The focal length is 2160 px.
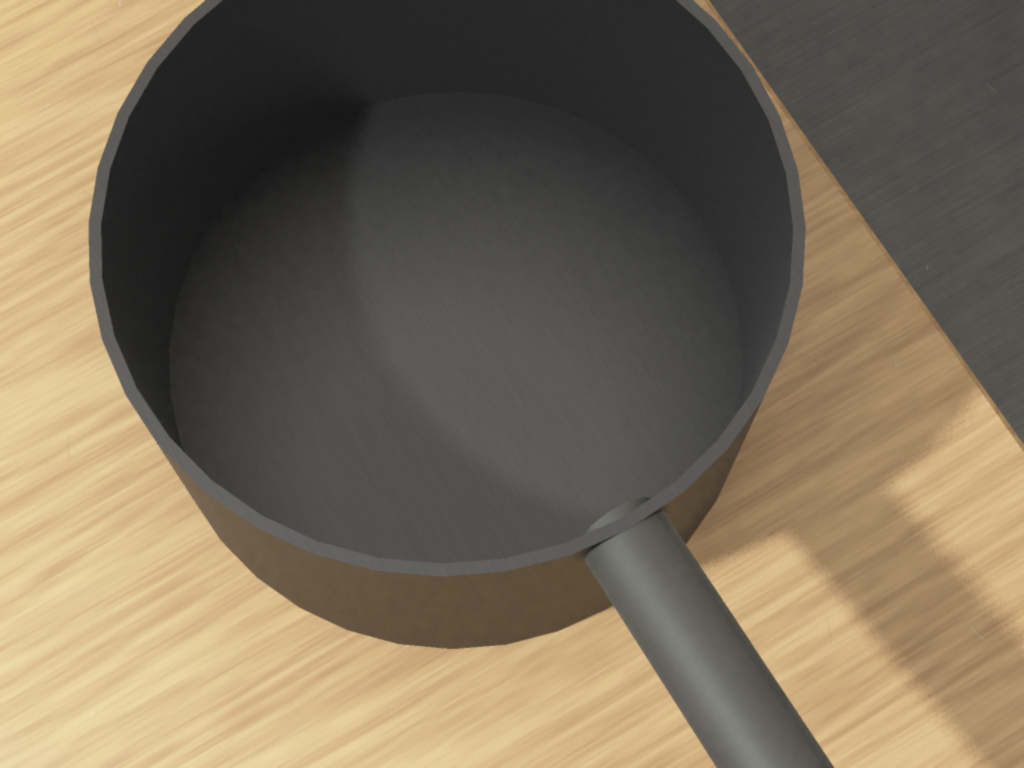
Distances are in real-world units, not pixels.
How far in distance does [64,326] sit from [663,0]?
194 millimetres

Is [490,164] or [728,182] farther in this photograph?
[490,164]

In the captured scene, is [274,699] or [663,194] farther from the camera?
[663,194]

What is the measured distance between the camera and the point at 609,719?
1.874ft

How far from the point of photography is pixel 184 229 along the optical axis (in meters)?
0.59

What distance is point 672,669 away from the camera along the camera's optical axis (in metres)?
0.48

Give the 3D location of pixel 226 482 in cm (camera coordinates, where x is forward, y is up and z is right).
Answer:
(58.7, -2.7, -7.7)

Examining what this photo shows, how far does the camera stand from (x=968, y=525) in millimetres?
588

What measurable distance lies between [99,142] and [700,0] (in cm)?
18.0

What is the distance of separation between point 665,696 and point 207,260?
0.18m

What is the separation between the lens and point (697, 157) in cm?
58.6

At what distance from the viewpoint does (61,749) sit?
22.39 inches

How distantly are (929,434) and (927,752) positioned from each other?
88 millimetres

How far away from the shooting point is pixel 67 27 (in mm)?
635

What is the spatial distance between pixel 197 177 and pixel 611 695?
0.18 m

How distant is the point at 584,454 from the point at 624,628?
0.05 meters

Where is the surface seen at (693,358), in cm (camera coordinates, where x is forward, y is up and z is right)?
(59.9, 0.7, 5.0)

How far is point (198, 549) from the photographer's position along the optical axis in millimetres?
586

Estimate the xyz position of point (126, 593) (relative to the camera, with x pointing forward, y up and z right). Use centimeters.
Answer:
(58.2, -5.6, -10.4)

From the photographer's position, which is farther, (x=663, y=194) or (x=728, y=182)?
(x=663, y=194)

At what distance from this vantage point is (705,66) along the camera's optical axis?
1.786 ft
